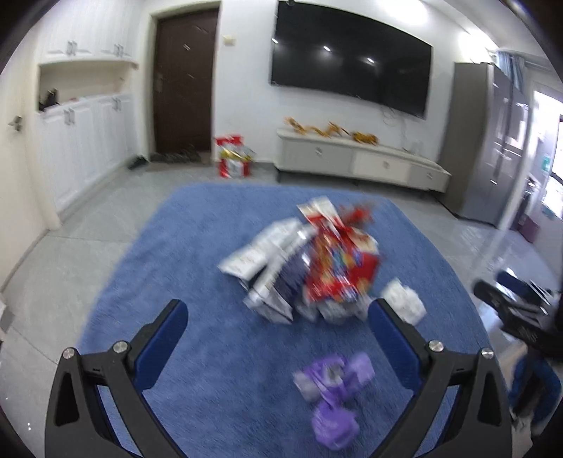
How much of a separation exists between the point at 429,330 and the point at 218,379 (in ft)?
0.898

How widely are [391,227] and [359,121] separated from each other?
1725 mm

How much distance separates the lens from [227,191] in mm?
497

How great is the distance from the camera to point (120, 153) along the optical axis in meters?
1.808

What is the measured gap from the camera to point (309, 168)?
1712 mm

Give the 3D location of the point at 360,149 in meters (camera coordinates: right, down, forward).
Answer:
(0.686, -0.732, 1.617)

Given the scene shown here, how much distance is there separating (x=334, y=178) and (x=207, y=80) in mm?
1826

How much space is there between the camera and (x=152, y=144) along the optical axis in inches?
88.88

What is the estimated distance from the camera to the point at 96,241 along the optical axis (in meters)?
0.994

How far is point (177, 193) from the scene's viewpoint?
482 millimetres

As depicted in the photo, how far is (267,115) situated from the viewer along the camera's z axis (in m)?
1.682

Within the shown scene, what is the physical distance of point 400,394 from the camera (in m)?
0.162

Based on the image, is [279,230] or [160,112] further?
[160,112]

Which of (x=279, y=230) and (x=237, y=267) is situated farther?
(x=279, y=230)

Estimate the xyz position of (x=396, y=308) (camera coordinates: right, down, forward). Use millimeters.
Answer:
(154, 92, 241)

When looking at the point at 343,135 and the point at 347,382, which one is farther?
the point at 343,135

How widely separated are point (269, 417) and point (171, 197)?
0.476m
